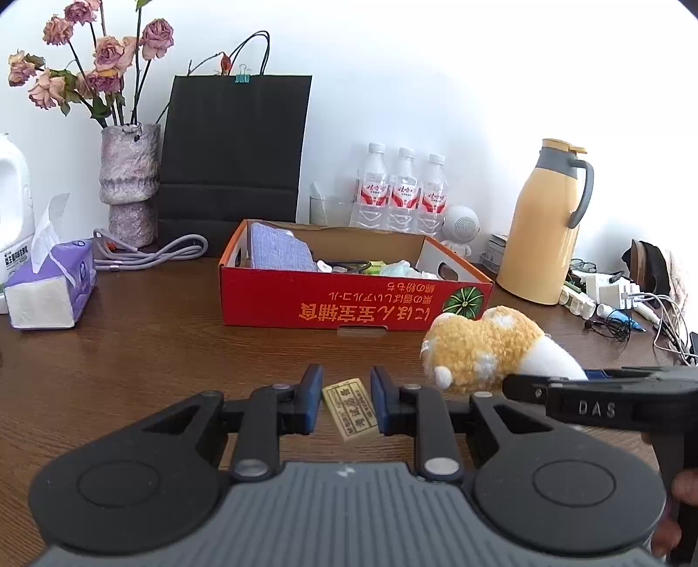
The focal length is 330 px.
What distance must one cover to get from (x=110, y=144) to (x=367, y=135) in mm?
503

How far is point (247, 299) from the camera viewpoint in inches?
13.34

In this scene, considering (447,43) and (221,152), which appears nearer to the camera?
(221,152)

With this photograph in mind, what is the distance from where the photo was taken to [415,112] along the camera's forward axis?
59.6cm

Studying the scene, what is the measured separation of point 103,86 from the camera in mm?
328

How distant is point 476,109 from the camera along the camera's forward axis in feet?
1.97

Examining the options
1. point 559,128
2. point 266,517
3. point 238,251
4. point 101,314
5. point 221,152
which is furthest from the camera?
point 559,128

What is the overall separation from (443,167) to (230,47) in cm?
50.9

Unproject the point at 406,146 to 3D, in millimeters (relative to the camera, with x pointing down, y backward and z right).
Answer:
(-303, -624, 124)

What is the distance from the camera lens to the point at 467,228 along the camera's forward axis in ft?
2.08

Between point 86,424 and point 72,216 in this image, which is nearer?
point 86,424

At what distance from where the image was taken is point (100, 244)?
0.48m

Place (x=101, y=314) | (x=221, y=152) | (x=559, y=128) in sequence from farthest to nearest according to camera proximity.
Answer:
(x=559, y=128) → (x=221, y=152) → (x=101, y=314)

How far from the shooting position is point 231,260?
37.4cm

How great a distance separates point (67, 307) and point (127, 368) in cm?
12.0

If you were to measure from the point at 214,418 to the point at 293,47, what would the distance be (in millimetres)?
680

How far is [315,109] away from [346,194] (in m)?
0.19

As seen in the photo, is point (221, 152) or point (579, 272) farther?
point (579, 272)

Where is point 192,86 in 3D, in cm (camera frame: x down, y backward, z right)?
(-35.6, -43.3, -26.7)

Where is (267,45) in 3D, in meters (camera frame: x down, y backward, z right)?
(-0.492, -0.497, -0.159)

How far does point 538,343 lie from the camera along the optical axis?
8.16 inches

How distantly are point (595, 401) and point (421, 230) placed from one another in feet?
1.82

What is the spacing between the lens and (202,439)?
0.223 ft
